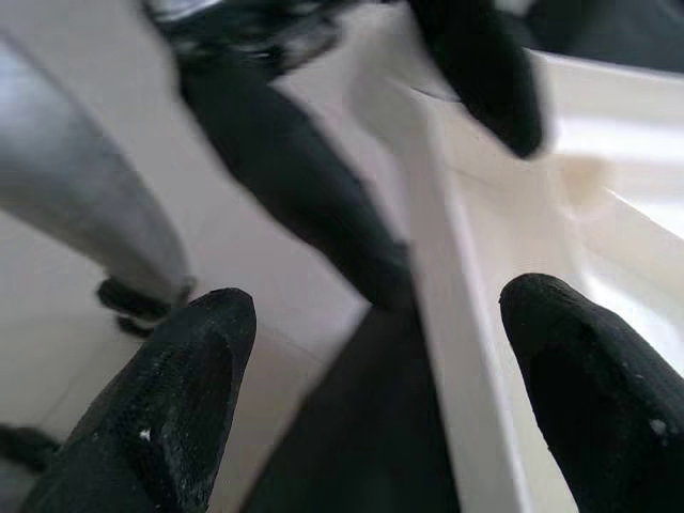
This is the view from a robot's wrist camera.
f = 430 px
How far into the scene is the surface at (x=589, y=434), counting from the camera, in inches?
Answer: Its depth is about 2.7 in.
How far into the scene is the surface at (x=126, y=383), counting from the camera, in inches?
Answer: Its depth is about 2.5 in.
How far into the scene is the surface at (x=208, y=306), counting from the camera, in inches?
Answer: Its depth is about 3.4 in.
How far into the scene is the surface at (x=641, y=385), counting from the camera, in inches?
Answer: Its depth is about 2.4 in.
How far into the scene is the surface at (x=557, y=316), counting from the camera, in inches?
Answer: Its depth is about 3.1 in.
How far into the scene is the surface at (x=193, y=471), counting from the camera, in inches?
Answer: Its depth is about 2.7 in.
